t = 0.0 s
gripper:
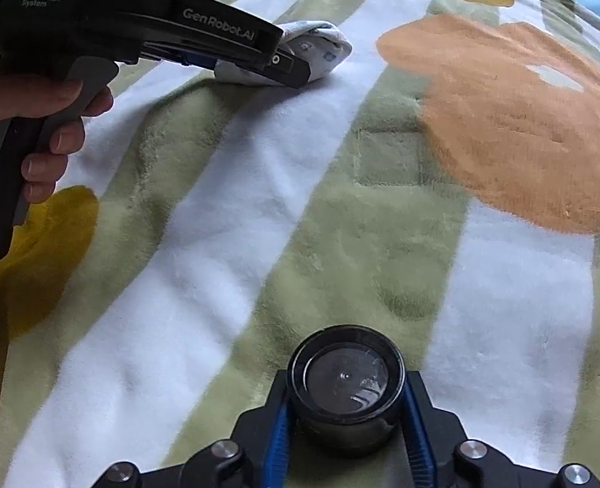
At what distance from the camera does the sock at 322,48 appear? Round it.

20 cm

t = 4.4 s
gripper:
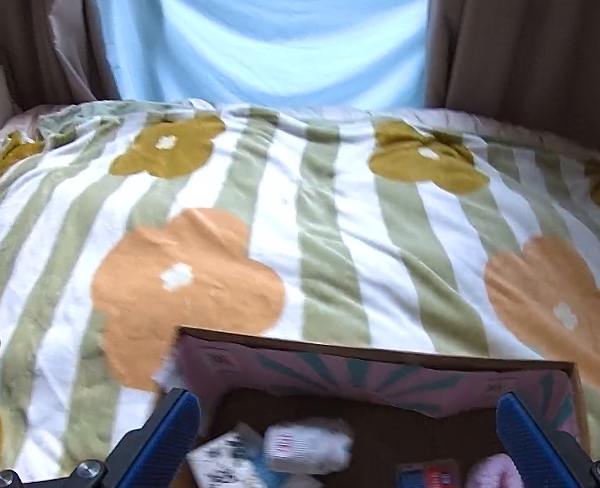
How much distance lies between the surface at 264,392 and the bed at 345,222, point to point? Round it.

31 cm

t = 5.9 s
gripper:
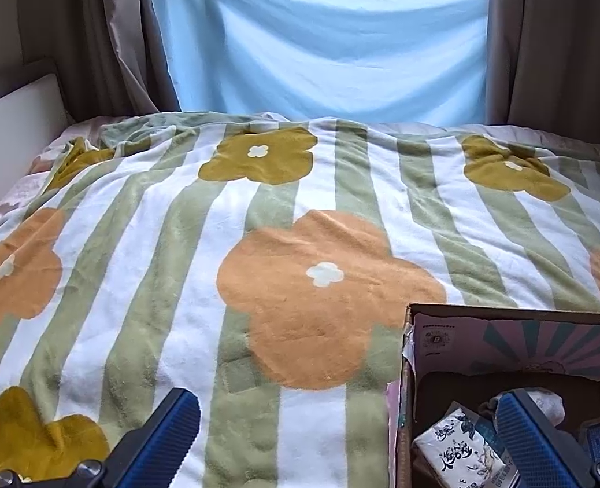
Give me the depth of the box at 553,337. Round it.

23 cm

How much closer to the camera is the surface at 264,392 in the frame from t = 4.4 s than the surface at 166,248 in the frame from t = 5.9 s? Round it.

20 cm

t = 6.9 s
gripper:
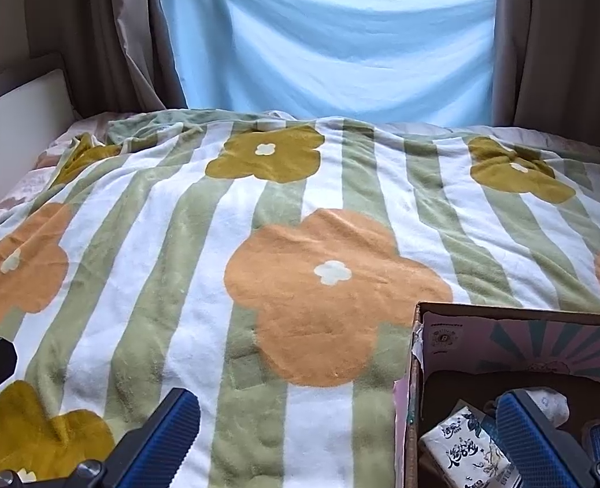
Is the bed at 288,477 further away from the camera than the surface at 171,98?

no

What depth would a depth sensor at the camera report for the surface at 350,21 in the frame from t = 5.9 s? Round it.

96 cm

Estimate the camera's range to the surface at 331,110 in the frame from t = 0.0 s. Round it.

20 cm

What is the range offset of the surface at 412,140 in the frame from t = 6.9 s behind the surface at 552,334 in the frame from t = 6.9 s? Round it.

54 cm

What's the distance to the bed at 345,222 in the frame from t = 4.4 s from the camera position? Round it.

55 cm

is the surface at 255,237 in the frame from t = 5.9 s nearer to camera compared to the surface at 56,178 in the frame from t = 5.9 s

yes

